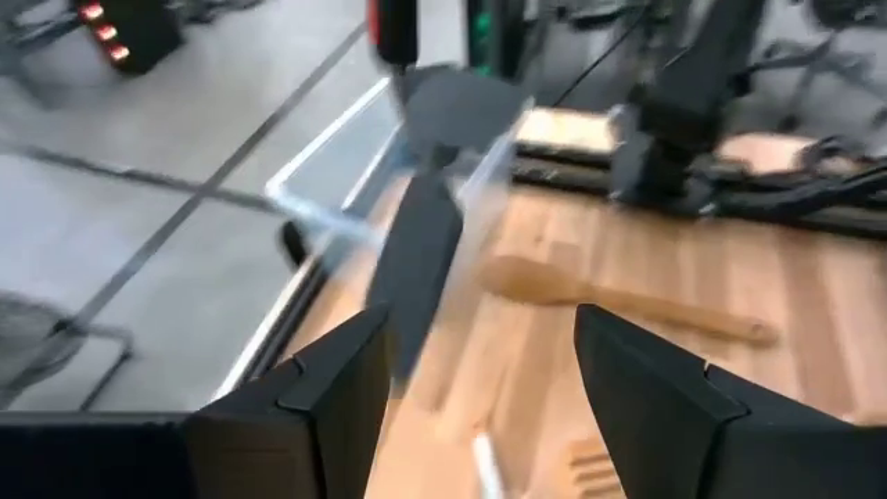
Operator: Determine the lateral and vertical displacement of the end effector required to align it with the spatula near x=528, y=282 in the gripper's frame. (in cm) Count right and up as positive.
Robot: 8.3, -15.2
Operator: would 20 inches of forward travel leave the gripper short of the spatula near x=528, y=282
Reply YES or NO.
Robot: NO
